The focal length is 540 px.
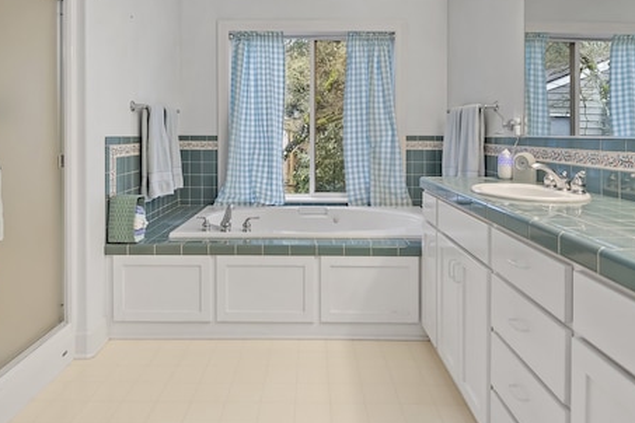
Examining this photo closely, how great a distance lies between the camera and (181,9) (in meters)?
4.05

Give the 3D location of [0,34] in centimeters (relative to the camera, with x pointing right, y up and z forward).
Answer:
(-120, 67, 202)

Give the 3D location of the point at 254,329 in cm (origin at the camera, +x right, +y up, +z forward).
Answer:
(-34, -65, 300)

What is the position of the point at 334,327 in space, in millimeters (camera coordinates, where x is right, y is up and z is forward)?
(92, -632, 3005)

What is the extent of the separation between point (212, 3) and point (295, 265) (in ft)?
7.43

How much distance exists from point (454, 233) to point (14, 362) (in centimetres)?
183

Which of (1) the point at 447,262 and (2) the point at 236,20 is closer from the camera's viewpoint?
(1) the point at 447,262

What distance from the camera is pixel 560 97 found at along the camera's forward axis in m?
2.42

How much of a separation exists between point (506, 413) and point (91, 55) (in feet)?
7.72

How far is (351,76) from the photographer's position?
410cm

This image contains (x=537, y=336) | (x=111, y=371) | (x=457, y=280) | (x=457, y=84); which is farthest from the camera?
(x=457, y=84)

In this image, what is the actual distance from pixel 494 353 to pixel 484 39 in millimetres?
2279

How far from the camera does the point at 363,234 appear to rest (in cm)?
310

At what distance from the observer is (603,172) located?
6.88ft

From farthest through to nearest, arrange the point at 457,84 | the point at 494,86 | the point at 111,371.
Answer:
the point at 457,84 → the point at 494,86 → the point at 111,371

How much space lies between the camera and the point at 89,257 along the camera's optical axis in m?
2.70

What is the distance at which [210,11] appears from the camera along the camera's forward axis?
405 centimetres

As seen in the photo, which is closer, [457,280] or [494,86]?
[457,280]

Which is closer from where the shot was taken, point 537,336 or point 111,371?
point 537,336

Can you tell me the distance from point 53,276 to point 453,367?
182 cm

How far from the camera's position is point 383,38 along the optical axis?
13.4ft

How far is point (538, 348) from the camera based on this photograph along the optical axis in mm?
1371

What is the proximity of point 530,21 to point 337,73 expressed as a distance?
1.88m
